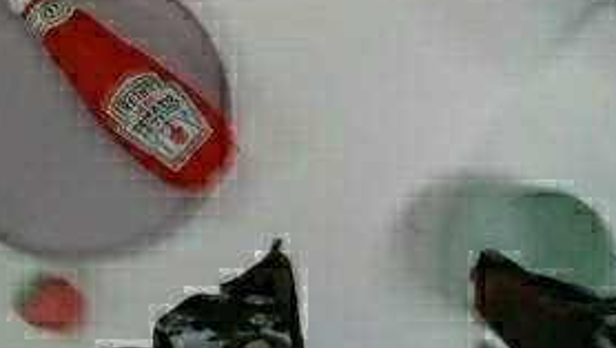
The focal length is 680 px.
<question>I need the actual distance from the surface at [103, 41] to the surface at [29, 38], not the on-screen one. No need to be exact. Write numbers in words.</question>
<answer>Three inches.</answer>
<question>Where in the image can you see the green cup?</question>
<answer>[541, 233]</answer>
